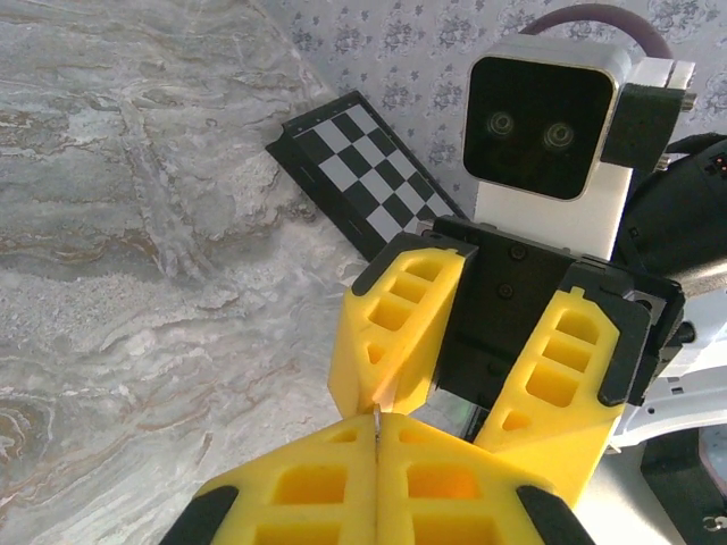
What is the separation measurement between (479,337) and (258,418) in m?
0.252

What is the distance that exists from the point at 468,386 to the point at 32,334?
0.949ft

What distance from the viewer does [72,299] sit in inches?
12.53

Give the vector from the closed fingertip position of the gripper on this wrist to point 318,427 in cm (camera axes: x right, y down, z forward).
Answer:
(-4.6, 10.2, 30.1)

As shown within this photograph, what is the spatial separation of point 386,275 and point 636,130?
0.271 ft

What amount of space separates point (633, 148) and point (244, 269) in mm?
352

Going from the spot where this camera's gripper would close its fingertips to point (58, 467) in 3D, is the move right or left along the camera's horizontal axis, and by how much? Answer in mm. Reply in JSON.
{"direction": "left", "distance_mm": 193}

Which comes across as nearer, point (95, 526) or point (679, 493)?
point (95, 526)

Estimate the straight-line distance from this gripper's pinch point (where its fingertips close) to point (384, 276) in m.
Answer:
0.056

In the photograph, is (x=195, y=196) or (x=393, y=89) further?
(x=393, y=89)

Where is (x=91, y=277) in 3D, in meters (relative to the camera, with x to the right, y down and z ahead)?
(-0.209, 0.003, 0.333)

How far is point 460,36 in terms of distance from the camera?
0.617 meters

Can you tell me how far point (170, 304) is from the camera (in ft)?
1.186

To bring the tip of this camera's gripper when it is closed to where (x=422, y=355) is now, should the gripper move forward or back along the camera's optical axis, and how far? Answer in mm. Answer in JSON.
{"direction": "forward", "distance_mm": 40}

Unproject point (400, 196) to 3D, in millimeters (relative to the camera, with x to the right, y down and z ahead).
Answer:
(40, -96, 564)

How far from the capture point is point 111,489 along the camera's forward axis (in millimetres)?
282

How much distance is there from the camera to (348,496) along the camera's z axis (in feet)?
0.200

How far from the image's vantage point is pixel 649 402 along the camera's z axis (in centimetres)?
37.7

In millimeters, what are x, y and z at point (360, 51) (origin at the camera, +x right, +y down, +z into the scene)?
(-13, -346, 692)

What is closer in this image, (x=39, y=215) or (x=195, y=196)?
(x=39, y=215)

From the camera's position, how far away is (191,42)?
51.8 cm

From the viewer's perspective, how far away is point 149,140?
0.420m

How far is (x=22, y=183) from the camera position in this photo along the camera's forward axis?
33.3 cm

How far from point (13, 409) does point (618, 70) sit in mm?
352

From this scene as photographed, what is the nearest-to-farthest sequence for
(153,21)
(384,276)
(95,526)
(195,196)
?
(384,276), (95,526), (195,196), (153,21)

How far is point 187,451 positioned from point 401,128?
57.0 cm

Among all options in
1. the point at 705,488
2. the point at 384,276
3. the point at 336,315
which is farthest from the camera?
the point at 705,488
